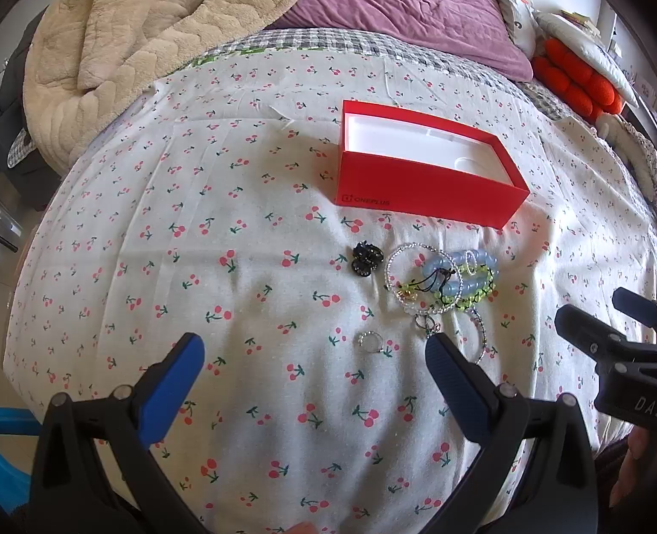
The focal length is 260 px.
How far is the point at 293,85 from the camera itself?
31.8 cm

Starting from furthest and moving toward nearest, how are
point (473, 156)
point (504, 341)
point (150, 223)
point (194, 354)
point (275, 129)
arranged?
point (275, 129), point (473, 156), point (150, 223), point (504, 341), point (194, 354)

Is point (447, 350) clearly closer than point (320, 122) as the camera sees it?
Yes

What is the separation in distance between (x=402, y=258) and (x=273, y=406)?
0.143 meters

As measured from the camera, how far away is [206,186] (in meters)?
0.221

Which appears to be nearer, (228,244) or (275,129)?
(228,244)

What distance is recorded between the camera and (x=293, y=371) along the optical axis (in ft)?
0.502

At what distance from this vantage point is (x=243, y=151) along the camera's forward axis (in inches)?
9.48

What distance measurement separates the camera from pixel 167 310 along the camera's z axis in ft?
0.546

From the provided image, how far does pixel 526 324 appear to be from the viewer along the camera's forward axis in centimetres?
17.0

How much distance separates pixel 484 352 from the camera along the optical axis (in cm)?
16.9

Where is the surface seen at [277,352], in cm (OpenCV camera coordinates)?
(-3.1, 5.4, 15.7)

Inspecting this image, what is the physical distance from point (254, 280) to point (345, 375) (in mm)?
91

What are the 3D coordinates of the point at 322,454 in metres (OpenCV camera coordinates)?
(-0.002, 0.116, 0.132)

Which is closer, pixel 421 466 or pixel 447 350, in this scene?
pixel 447 350

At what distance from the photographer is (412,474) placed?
127 mm

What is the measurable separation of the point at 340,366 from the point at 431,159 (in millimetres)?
193

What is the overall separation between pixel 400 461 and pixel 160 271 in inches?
8.85

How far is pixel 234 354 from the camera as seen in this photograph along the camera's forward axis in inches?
6.13

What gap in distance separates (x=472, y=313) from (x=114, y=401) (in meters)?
0.226

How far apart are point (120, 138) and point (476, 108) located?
59.9 centimetres

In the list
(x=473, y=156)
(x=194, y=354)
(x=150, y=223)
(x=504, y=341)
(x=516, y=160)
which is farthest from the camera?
(x=516, y=160)

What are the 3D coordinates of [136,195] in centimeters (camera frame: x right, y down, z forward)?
(-20.6, -7.7, 22.0)
